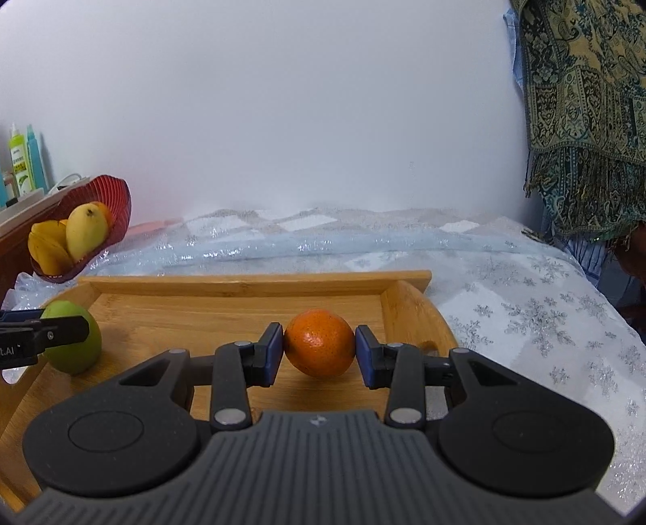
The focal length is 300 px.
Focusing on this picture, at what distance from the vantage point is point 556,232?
1.172 ft

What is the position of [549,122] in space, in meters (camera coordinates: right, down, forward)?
(0.397, -0.233, 0.367)

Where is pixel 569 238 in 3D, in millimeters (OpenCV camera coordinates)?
(397, -31, 357)

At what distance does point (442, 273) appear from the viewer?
0.293 meters

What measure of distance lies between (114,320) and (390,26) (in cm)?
57.5

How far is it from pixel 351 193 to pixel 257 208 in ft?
0.612

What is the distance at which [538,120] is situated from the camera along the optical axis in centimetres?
38.7

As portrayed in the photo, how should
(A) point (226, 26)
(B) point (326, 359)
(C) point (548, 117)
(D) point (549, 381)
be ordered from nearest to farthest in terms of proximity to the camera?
1. (B) point (326, 359)
2. (D) point (549, 381)
3. (C) point (548, 117)
4. (A) point (226, 26)

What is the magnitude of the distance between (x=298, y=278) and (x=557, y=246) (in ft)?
1.348

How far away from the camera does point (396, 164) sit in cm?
51.6

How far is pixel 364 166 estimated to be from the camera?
20.62 inches

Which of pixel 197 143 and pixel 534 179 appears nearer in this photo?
pixel 534 179

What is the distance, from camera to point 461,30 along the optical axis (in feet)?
1.223

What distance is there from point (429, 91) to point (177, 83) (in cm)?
46.7

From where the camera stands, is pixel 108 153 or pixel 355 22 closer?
pixel 355 22

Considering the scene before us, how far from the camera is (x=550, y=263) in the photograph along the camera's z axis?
0.972 feet

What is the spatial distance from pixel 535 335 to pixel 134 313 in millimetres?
360

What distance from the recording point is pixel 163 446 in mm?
43

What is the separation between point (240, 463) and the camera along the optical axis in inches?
1.67

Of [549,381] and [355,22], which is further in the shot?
[355,22]

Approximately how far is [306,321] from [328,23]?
501 mm

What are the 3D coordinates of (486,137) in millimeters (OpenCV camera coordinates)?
(309, -224, 467)

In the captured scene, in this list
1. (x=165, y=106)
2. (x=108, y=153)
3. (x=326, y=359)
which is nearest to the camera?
(x=326, y=359)
